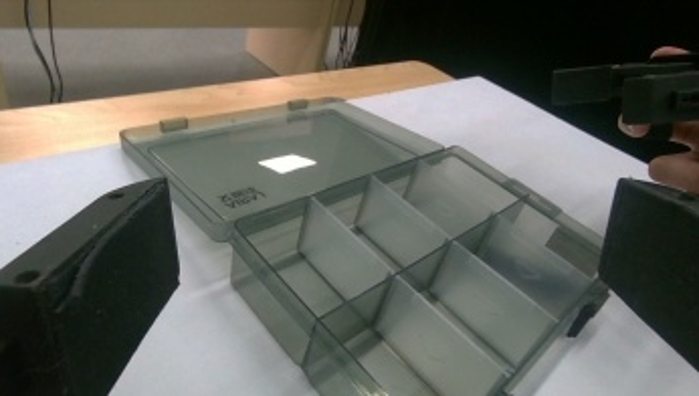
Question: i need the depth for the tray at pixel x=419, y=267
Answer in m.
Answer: 0.224 m

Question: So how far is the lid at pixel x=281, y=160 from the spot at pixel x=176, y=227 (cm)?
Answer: 9.7 cm

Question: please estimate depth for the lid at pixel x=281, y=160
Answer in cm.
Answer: 32.3 cm

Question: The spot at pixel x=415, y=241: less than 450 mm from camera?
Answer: Yes

